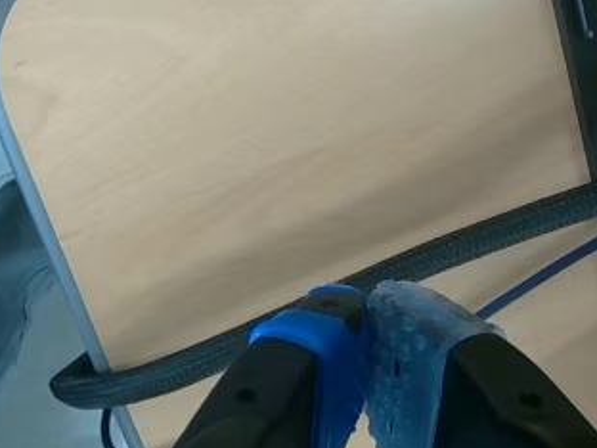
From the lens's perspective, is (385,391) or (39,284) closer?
(385,391)

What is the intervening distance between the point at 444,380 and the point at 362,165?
243 millimetres

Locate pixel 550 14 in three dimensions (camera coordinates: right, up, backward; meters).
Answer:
(0.109, 0.090, -0.334)

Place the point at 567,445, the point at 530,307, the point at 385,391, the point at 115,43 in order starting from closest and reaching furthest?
the point at 567,445 → the point at 385,391 → the point at 115,43 → the point at 530,307

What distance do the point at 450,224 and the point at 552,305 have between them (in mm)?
65

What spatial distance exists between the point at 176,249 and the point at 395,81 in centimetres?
12.2

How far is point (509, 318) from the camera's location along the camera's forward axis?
1.173 ft

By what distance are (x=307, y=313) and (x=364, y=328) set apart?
0.013m

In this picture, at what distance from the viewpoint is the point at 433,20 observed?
0.331 metres

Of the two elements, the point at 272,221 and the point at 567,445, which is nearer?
the point at 567,445

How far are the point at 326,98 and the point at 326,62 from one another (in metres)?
0.015

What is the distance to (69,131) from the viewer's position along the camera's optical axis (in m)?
0.331

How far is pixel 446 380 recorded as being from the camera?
0.102 metres

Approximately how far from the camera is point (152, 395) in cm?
33.1

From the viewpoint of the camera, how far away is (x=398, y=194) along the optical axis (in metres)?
0.343

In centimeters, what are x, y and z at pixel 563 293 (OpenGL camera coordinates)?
(12.6, -3.3, -35.6)

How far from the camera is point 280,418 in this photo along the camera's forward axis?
89 millimetres

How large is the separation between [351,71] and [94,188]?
124mm

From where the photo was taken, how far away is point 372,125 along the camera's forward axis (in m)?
0.337

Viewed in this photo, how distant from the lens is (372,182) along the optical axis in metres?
0.342

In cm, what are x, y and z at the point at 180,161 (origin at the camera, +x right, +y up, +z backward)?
(-5.2, 2.7, -33.6)

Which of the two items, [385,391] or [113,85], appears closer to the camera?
[385,391]

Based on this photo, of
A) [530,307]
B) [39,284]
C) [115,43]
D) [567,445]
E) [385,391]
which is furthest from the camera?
[39,284]
